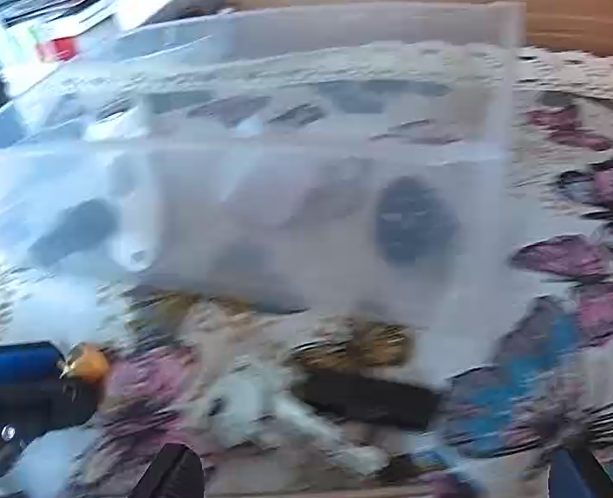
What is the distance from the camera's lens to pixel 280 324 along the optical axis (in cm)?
19.3

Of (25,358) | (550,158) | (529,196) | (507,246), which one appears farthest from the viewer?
(550,158)

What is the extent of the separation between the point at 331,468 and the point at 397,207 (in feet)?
0.253

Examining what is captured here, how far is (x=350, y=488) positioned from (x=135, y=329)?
0.362 ft

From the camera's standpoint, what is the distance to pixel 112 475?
0.506 ft

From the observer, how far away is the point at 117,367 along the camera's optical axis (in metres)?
0.192

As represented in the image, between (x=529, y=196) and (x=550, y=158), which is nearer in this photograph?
(x=529, y=196)

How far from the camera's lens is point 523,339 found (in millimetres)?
169

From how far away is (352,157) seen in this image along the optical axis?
14.1 centimetres

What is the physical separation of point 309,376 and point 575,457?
0.097 metres

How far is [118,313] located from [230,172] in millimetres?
92

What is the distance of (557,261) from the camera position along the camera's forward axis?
7.57 inches

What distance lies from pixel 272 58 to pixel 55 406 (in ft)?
0.951

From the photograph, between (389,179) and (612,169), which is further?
(612,169)

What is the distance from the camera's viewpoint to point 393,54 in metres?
0.349

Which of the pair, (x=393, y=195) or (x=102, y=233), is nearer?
(x=393, y=195)

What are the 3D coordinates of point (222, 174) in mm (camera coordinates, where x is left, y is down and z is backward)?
(26, -23, -163)

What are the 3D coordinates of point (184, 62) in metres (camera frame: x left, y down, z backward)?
(0.091, -0.137, -0.369)

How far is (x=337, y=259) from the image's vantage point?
173mm

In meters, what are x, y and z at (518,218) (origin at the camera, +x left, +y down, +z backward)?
(-0.090, -0.014, -0.216)

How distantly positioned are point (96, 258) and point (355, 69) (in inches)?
8.81

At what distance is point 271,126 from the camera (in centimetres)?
31.9

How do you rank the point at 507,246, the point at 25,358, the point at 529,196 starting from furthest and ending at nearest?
the point at 529,196, the point at 507,246, the point at 25,358
